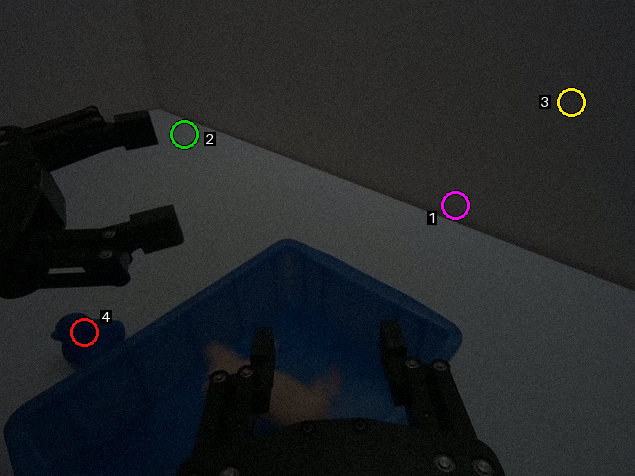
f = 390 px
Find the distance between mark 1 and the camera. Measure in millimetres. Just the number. 522
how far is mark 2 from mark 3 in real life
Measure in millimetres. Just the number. 575
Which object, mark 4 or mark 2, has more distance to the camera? mark 2
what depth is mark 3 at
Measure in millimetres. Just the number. 384
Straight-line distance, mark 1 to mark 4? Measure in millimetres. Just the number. 444
